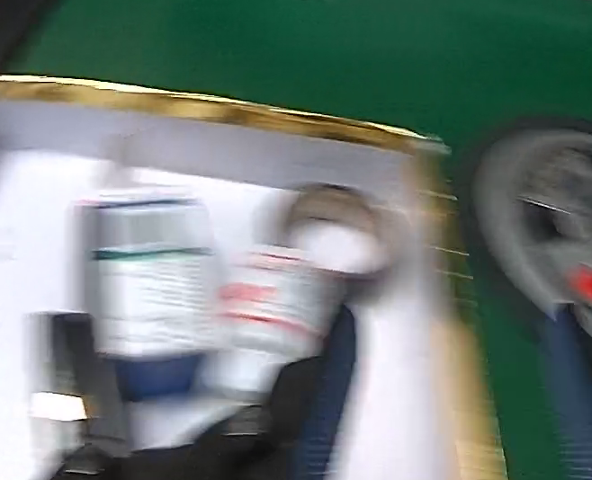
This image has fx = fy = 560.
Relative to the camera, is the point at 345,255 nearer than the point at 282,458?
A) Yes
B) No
B

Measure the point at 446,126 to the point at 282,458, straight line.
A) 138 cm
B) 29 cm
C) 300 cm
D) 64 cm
B

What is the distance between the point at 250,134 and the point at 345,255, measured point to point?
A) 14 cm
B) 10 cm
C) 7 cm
C

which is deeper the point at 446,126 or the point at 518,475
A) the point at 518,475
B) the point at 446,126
B

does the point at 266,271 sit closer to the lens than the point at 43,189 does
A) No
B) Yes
B

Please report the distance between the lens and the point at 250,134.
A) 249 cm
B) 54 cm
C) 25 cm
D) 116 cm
C

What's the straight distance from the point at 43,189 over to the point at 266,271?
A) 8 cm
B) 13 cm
B

